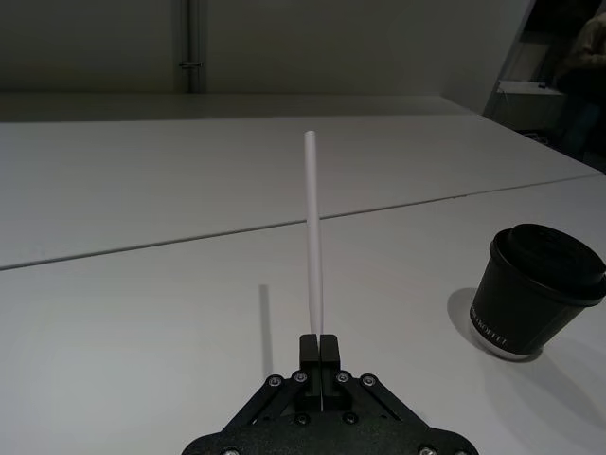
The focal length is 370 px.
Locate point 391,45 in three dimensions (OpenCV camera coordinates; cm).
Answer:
(20.9, -43.2, 86.8)

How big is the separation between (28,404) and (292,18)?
74.2 centimetres

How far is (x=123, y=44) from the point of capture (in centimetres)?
63.0

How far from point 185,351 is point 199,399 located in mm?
41

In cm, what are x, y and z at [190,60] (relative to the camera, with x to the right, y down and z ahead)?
(-21.1, -32.1, 70.2)

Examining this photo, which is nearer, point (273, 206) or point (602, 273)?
point (602, 273)

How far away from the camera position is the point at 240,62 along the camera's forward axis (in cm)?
73.9

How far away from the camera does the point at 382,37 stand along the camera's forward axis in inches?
33.28

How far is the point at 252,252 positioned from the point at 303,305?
84mm

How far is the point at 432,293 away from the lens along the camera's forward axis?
1.258ft

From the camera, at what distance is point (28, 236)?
1.166 ft

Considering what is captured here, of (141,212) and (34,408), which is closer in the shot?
(34,408)

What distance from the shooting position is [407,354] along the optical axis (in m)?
0.316

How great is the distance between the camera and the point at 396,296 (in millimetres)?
371

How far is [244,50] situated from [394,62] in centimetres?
37.9

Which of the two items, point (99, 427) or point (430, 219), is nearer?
point (99, 427)

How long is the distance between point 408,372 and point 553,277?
130 mm

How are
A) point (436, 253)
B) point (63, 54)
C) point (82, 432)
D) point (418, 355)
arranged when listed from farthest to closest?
point (63, 54) > point (436, 253) > point (418, 355) > point (82, 432)

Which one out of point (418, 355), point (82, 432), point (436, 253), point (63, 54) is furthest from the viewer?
point (63, 54)

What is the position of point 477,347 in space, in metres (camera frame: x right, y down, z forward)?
(0.159, 0.107, 0.336)

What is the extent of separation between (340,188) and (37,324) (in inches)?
14.93

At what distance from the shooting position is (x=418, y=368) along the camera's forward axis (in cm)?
30.8

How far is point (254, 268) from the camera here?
367mm
